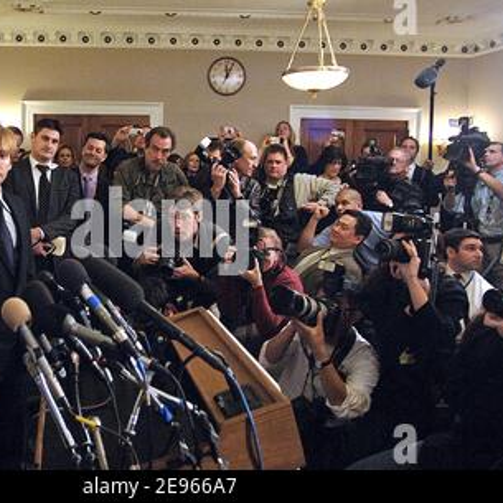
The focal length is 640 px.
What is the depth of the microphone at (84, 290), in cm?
101.7
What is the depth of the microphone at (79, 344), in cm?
100.4
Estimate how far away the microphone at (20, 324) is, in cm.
97.2
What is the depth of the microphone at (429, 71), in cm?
361.7
